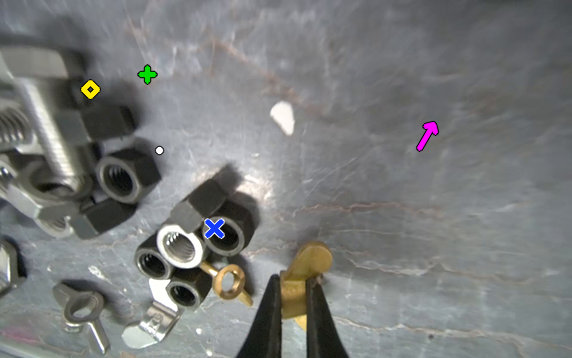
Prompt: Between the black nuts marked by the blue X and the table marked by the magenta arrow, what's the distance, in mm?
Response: 101

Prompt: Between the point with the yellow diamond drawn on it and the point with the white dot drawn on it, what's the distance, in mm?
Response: 37

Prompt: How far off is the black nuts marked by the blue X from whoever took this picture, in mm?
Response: 95

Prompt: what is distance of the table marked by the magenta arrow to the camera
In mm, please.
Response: 76

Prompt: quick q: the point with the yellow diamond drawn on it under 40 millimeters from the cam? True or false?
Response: false

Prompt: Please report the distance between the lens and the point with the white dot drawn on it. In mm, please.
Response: 96

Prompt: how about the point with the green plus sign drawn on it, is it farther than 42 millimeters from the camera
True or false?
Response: true

